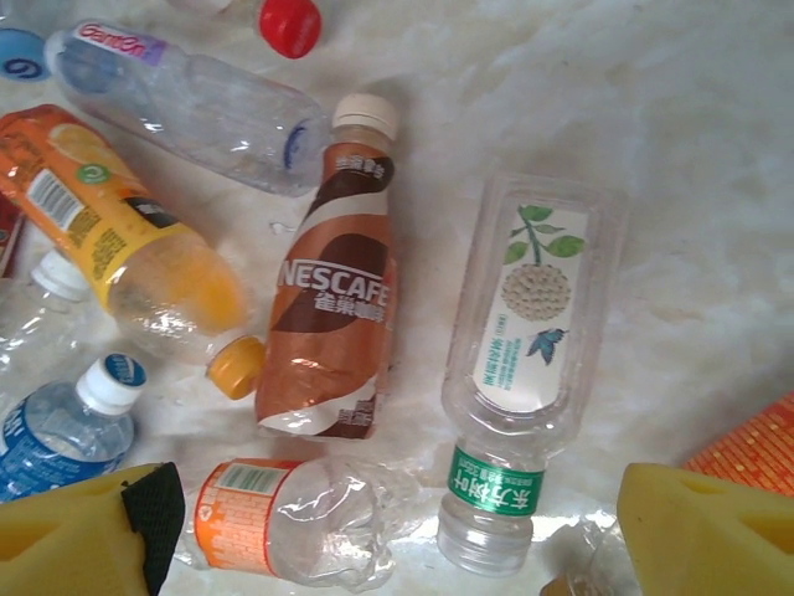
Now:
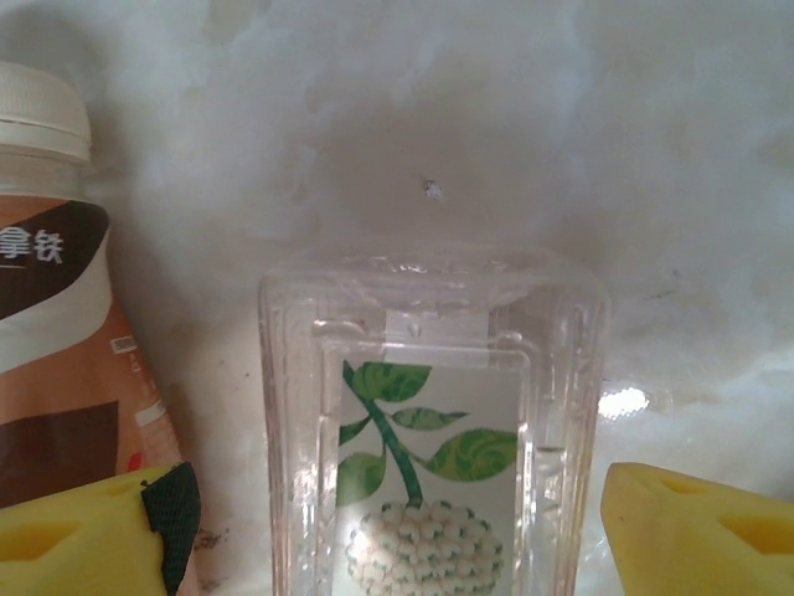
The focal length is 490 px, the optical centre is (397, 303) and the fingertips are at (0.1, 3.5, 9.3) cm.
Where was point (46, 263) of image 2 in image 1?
[373, 178]
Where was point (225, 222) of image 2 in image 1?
[445, 187]
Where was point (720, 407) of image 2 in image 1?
[704, 324]
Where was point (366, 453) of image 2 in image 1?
[521, 242]
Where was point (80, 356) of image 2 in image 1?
[377, 221]
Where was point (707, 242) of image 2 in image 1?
[703, 227]
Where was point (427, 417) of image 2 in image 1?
[548, 228]
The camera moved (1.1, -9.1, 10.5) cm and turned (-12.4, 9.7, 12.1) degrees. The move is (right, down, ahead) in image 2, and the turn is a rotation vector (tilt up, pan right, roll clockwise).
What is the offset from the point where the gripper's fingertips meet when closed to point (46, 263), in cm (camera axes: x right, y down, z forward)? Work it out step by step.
Match in image 1: (373, 178)
Lens distortion: small
Without the rotation = (373, 178) rotated by (12.4, -9.7, -12.1) degrees = (242, 70)
Parallax in x = 242 - 46 = 196 px
Pixels from centre = 242 - 397 = -155 px
Depth = (focal length * move right - pixels from centre * move ahead) / parallax = (490 * 1.1 - (-155) * 10.5) / 196 = (539 - (-1627.5)) / 196 = 2166.5 / 196 = 11.1 cm
Right of the camera = (x - centre x) * depth / focal length = (46 - 397) * 11.1 / 490 = -8.0 cm
Down from the camera = (y - centre y) * depth / focal length = (263 - 303) * 11.1 / 490 = -0.9 cm
From the fingertips = (right, down, depth) - fingertips = (-8.0, -0.9, 11.1) - (0.1, 3.5, 9.3) = (-8.1, -4.4, 1.8) cm
Would closing now pinch that exact spot? no
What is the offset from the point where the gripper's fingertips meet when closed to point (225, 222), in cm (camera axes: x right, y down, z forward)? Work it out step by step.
Match in image 1: (445, 187)
Lens distortion: small
Without the rotation = (445, 187) rotated by (12.4, -9.7, -12.1) degrees = (323, 68)
Parallax in y = 68 - 222 = -154 px
Pixels from centre = 68 - 303 = -235 px
Depth = (focal length * move down - pixels from centre * move ahead) / parallax = (490 * (-9.1) - (-235) * 10.5) / (-154) = (-4459 - (-2467.5)) / (-154) = -1991.5 / (-154) = 12.9 cm
Right of the camera = (x - centre x) * depth / focal length = (225 - 397) * 12.9 / 490 = -4.5 cm
Down from the camera = (y - centre y) * depth / focal length = (222 - 303) * 12.9 / 490 = -2.1 cm
From the fingertips = (right, down, depth) - fingertips = (-4.5, -2.1, 12.9) - (0.1, 3.5, 9.3) = (-4.6, -5.6, 3.6) cm
Would closing now pinch that exact spot? no
